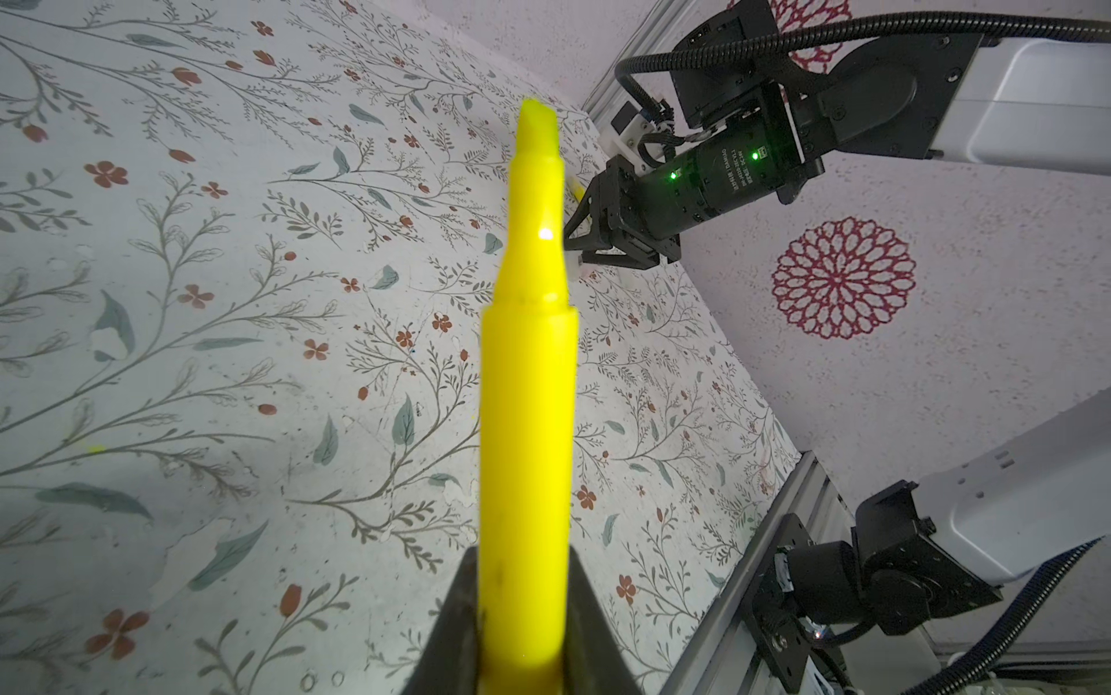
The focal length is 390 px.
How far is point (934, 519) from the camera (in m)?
0.299
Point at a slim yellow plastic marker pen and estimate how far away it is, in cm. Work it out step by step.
Position in the image: (530, 322)
Opposite edges: (481, 396), (574, 398)
Apparent size = √((574 - 481)² + (398 - 396)²) = 93 px
Actual size ≈ 1.4 cm
Distance = focal length × actual size / apparent size = 390 × 1.4 / 93 = 5.9 cm
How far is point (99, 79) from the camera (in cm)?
23.1
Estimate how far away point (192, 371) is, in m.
0.190
